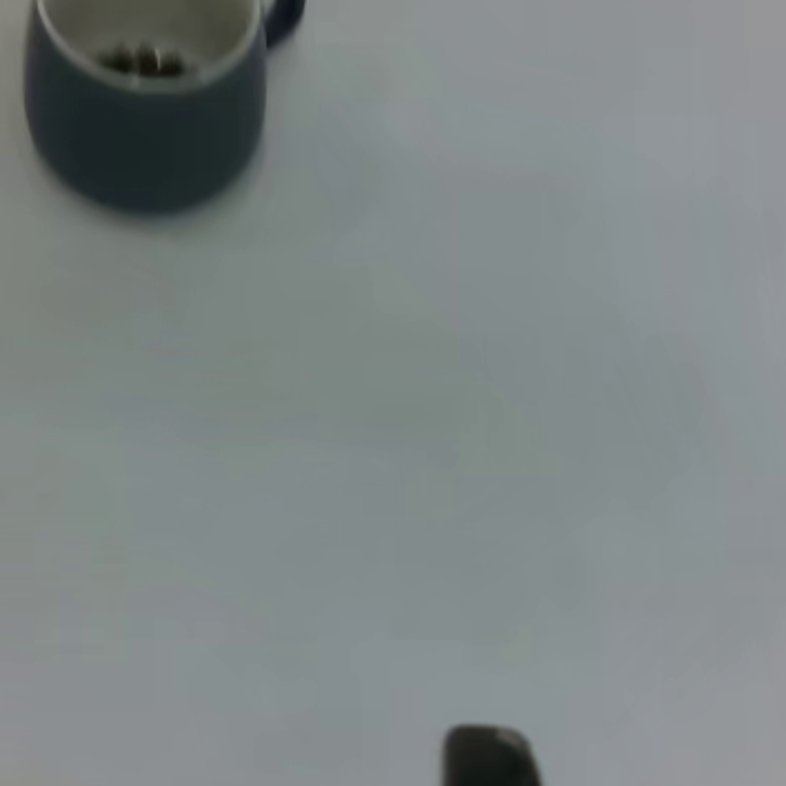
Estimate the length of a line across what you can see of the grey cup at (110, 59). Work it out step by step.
Physical size ~ 9.0 cm
Edge pixels: (27, 48), (265, 82)
Size in the image = sqrt((265 - 27)**2 + (82 - 48)**2) = 240 px
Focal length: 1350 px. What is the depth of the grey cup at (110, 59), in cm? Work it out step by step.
Depth = focal length * physical size / size in the image = 1350 * 9.0 / 240 = 50.6 cm
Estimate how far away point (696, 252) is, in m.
0.58
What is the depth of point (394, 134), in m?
0.59
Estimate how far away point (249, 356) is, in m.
0.54
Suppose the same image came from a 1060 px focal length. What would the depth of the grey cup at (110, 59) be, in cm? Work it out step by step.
Depth = focal length * physical size / size in the image = 1060 * 9.0 / 240 = 39.8 cm
